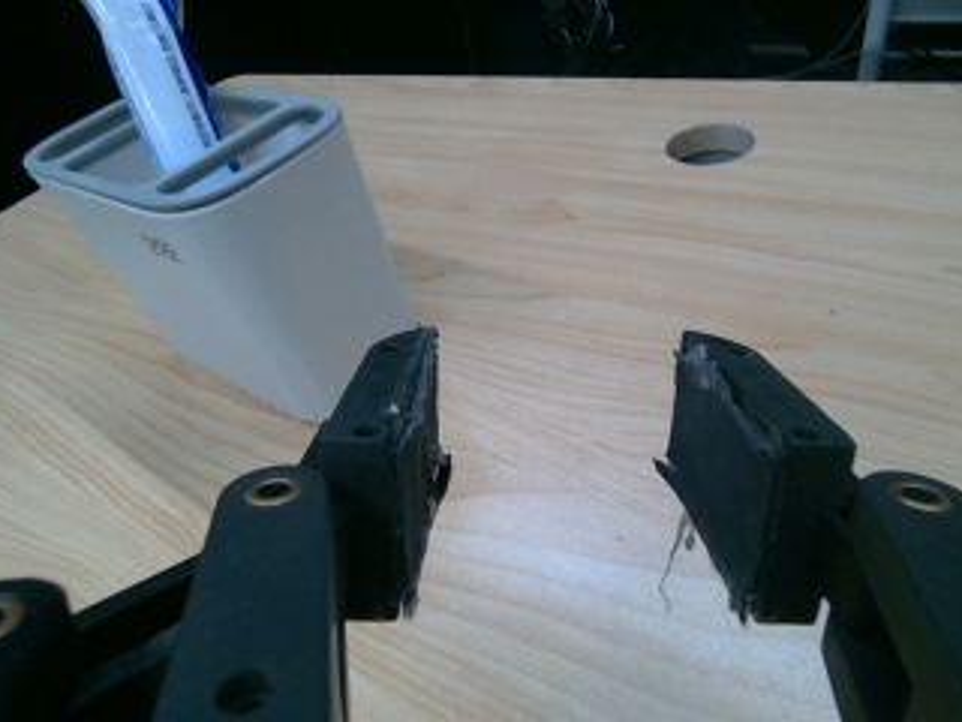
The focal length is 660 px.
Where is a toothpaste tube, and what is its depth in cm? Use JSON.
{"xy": [148, 52], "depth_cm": 24.0}
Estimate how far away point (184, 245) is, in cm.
21.3
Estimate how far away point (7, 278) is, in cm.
45.8
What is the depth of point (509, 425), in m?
0.26
